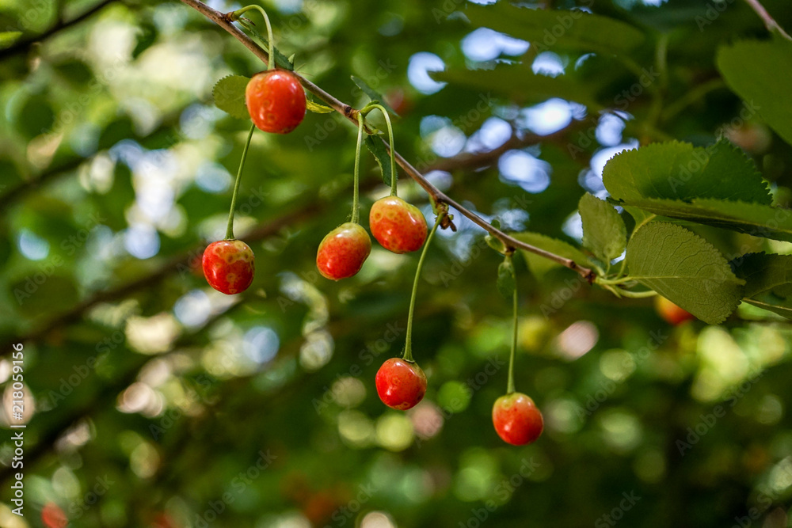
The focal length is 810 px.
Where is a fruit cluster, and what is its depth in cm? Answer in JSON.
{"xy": [354, 249], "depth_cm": 22.5}
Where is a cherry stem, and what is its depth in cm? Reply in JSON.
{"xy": [416, 290], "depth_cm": 25.3}
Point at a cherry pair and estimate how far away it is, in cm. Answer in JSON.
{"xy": [358, 243], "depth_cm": 22.5}
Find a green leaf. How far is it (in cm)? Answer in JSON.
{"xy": [684, 173], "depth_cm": 21.7}
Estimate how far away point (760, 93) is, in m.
0.242
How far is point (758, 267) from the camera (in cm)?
22.8
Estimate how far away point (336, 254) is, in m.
0.224
